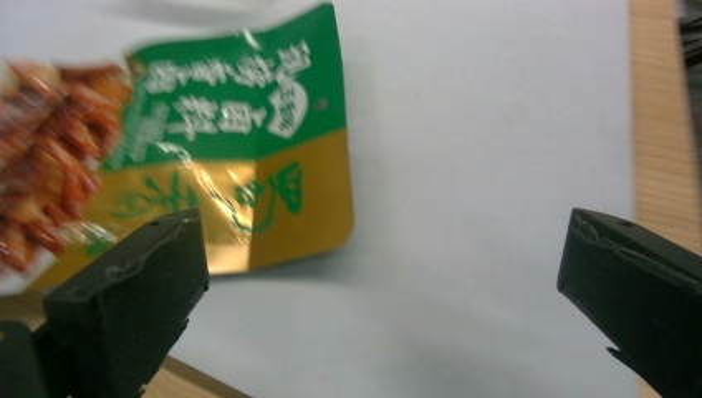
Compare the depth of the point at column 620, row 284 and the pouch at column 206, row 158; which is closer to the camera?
the point at column 620, row 284

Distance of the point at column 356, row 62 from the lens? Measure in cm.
24.1 cm

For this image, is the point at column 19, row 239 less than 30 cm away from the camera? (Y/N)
Y

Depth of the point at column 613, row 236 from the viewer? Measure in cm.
7.3 cm

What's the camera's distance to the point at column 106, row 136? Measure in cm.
20.1 cm

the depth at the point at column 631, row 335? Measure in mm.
69 mm

